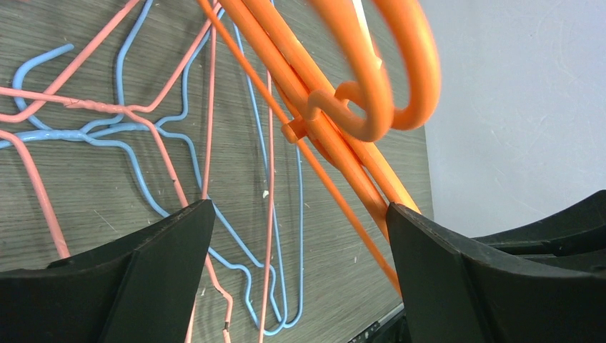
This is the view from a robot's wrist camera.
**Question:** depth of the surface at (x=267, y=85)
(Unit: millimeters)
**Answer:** 323 mm

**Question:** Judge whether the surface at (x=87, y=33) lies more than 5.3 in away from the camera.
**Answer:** yes

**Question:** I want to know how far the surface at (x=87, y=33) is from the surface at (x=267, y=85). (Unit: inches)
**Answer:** 6.4 in

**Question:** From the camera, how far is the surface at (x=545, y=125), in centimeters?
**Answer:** 59.6 cm

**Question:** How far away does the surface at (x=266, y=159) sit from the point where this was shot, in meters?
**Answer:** 0.311 m

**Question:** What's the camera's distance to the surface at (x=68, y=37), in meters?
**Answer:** 0.192 m

